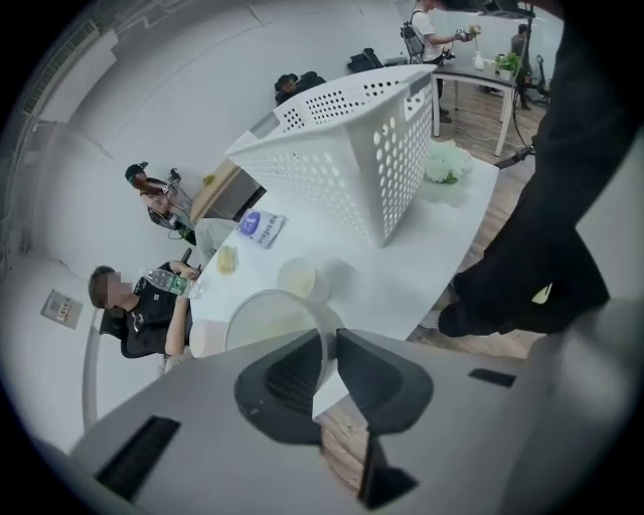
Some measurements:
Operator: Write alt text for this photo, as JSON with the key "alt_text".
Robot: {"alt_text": "Fisheye view from a gripper over a table holding a basket, cups and other small items, with several people in the room behind."}
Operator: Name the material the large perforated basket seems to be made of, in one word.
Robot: Plastic
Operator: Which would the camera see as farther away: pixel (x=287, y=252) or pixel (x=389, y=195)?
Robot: pixel (x=287, y=252)
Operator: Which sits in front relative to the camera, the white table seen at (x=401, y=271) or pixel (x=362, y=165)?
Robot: pixel (x=362, y=165)
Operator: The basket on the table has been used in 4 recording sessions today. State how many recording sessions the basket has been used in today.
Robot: 4 recording sessions
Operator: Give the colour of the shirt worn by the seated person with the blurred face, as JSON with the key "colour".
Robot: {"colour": "black"}
